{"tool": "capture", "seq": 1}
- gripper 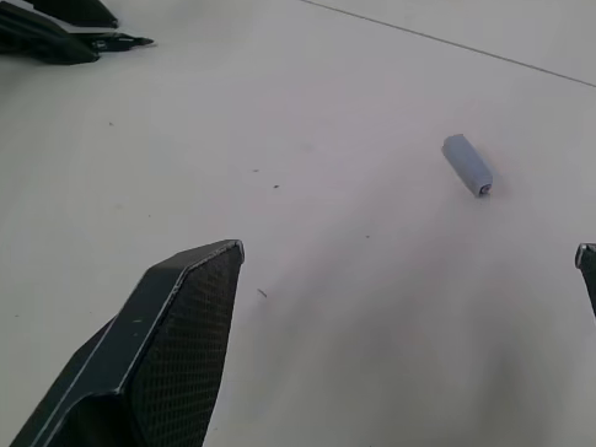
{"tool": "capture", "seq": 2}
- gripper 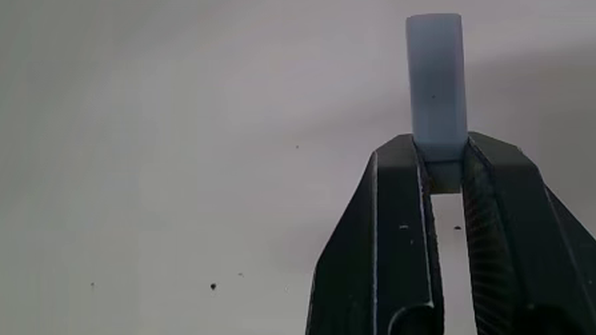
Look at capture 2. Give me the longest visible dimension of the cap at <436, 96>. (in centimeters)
roughly 2.7 cm

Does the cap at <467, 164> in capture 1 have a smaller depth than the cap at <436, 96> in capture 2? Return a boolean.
false

